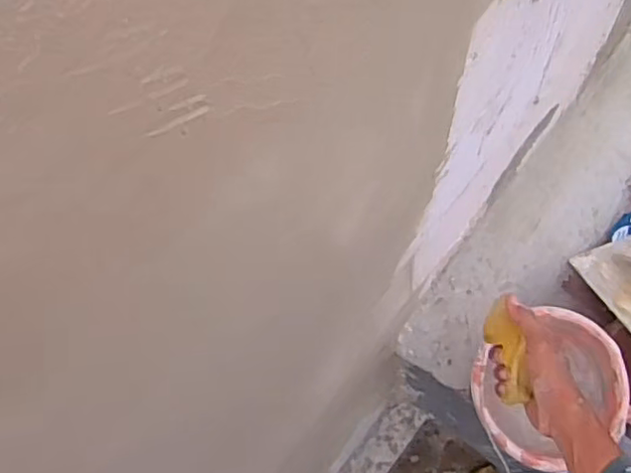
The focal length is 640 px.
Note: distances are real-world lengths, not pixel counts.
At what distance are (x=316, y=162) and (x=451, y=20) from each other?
136 millimetres

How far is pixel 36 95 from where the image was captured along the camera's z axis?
0.195m

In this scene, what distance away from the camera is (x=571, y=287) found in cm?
116.8

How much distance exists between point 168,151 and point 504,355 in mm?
515

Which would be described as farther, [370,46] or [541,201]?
[541,201]

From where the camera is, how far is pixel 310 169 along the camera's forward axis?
1.241 ft

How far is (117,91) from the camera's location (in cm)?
21.8

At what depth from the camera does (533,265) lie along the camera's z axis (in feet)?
3.780

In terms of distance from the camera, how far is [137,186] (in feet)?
0.850

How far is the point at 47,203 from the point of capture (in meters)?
0.226

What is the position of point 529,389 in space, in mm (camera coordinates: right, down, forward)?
(220, 156, 637)

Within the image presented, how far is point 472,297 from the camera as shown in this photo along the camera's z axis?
3.684 feet

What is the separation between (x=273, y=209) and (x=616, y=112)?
3.484ft

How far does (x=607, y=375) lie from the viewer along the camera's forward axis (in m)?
0.953

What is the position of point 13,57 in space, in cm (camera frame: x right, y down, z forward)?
(-7.6, -4.7, 18.2)

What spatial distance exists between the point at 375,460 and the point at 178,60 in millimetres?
1728

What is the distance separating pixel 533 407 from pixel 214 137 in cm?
49.0

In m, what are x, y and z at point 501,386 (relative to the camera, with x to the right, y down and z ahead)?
(0.201, 0.160, 0.672)

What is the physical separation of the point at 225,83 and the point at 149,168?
1.70 inches
